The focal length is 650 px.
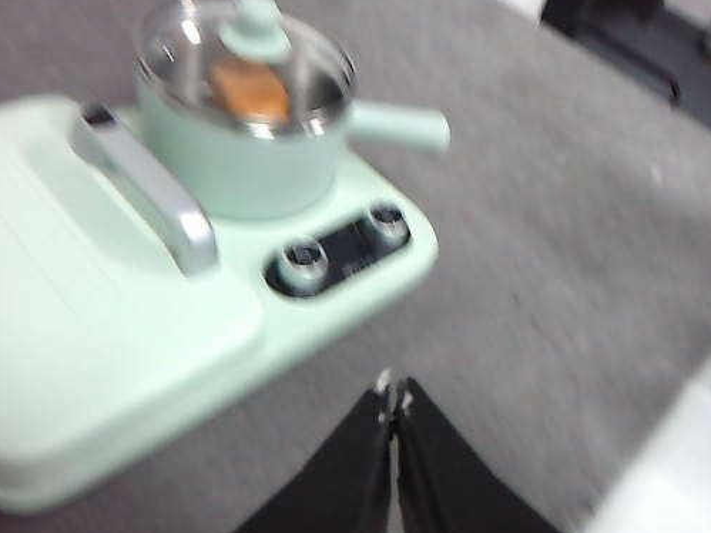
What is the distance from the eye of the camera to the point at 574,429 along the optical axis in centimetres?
49.4

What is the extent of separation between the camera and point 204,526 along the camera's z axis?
396 mm

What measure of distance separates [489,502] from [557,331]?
50.7 centimetres

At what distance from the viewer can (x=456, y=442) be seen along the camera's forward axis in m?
0.095

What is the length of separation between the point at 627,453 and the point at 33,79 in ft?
2.032

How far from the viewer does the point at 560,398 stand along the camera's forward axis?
1.678ft

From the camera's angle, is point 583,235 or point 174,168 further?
point 583,235

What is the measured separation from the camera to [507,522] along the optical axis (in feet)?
0.248

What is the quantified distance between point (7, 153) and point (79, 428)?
214mm

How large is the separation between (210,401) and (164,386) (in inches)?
1.92

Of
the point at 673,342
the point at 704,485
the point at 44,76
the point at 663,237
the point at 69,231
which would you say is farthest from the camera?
the point at 663,237

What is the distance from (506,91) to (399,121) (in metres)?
0.377

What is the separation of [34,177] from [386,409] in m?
0.399

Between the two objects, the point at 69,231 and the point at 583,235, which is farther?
the point at 583,235

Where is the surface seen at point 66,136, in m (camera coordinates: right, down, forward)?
(-0.204, -0.093, 0.471)

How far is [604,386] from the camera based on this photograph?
1.735 ft

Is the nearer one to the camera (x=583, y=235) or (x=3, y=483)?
(x=3, y=483)

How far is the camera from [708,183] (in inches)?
31.08

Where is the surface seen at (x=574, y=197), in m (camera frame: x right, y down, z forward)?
(0.244, -0.077, 0.705)

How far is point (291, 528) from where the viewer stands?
0.077 meters

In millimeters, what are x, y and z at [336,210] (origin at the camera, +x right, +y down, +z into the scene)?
(-15, -45, 520)

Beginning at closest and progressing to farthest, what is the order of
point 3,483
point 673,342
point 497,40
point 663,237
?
point 3,483, point 673,342, point 663,237, point 497,40

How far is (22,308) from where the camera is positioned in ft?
1.210
